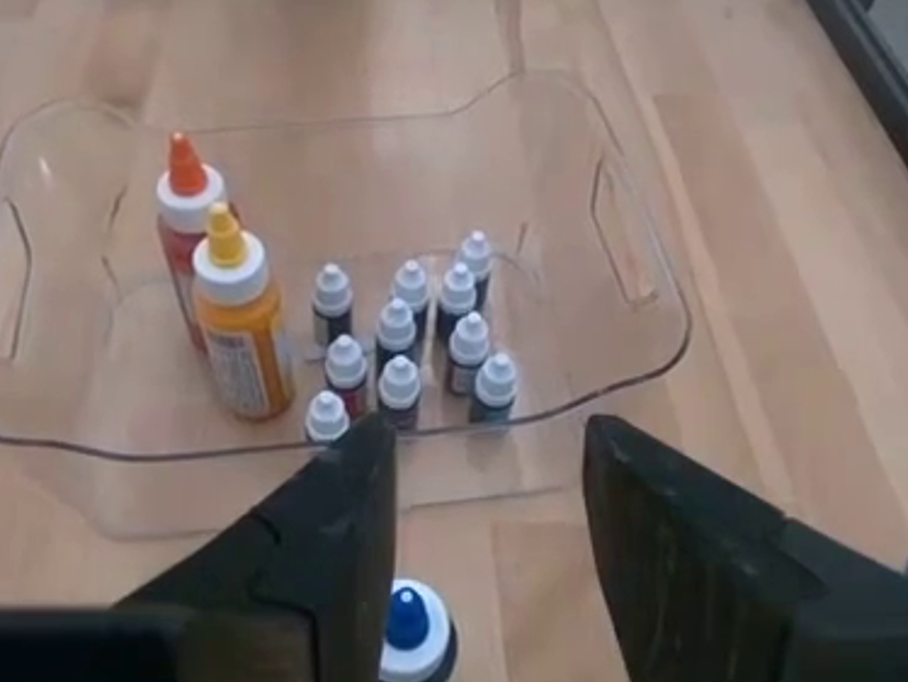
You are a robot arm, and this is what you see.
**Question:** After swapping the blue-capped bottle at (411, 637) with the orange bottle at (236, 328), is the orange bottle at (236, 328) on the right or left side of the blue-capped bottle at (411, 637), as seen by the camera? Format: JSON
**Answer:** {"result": "right"}

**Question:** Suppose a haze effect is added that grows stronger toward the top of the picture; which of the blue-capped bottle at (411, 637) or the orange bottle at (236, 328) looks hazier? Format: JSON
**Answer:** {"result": "the orange bottle"}

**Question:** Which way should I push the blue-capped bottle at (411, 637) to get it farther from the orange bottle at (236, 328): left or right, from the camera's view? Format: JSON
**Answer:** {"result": "right"}

